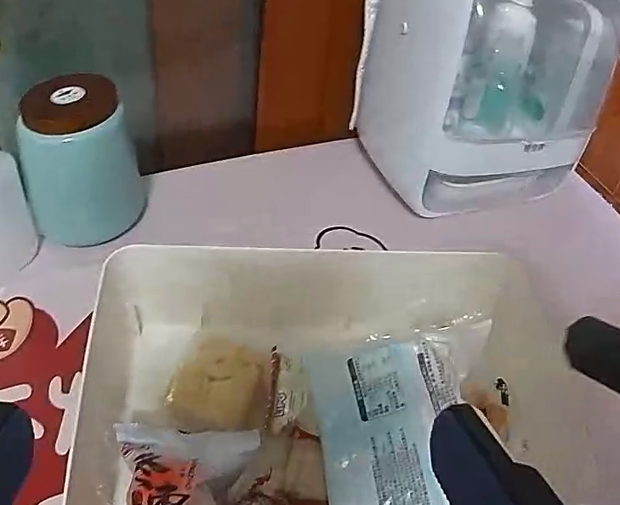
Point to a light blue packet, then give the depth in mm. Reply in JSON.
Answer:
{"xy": [379, 448], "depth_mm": 304}

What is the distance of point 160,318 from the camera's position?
39.8 cm

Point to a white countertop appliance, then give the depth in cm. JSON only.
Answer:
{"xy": [494, 73], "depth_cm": 45.9}

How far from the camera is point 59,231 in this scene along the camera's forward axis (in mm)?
436

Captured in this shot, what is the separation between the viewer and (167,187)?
53.1cm

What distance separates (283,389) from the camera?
0.35 meters

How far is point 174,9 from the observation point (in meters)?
0.48

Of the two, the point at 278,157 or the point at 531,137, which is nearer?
the point at 531,137

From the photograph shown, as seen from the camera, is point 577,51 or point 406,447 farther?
point 577,51

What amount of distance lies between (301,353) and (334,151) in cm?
29.1

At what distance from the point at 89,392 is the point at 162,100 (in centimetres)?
37.0

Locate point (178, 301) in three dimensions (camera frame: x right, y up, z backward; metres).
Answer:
(-0.099, -0.037, -0.387)

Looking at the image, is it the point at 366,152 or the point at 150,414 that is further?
the point at 366,152

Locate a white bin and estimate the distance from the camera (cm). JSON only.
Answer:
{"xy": [315, 256], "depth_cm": 37.2}

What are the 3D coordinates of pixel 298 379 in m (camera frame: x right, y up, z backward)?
(-0.007, -0.088, -0.357)

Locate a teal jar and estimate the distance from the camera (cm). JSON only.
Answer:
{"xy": [77, 167], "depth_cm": 39.6}

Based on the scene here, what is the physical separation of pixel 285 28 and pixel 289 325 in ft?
1.04

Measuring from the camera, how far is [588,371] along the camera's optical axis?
0.15 metres

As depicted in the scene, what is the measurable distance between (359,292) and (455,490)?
0.990 feet

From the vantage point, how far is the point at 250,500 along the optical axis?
292 mm

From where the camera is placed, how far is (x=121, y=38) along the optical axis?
0.47 metres
